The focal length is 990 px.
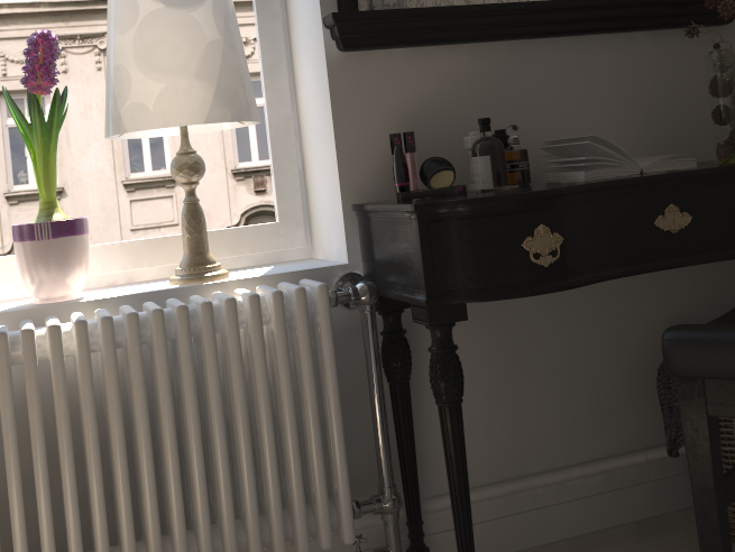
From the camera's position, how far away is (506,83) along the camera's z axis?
231cm

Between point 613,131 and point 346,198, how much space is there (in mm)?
709

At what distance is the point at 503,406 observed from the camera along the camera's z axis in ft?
7.72

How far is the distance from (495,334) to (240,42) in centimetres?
89

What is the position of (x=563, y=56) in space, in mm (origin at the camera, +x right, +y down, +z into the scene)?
(475, -527, 2359)

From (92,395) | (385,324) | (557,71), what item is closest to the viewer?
(92,395)

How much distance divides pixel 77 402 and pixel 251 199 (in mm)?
636

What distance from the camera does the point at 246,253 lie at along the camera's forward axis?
2.37 metres

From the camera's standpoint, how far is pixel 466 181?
2.29 metres

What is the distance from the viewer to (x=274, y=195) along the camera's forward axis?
2394 millimetres

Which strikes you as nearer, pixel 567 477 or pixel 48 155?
pixel 48 155

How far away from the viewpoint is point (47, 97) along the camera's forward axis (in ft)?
7.20

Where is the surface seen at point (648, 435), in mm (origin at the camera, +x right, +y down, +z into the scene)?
(673, 377, 2494)

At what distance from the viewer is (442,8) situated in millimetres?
2169

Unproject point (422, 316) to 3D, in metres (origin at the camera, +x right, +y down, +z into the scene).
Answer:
(0.10, 0.08, 1.92)

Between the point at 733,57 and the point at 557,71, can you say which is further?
the point at 557,71

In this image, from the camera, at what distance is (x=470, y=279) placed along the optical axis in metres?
1.87

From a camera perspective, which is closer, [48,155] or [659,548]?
[48,155]

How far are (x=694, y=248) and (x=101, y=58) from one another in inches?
53.8

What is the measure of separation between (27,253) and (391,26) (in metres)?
0.91

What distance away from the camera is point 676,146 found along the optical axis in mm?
2480

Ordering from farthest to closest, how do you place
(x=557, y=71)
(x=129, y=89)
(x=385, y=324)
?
(x=557, y=71)
(x=385, y=324)
(x=129, y=89)

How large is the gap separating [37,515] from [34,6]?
3.58 ft
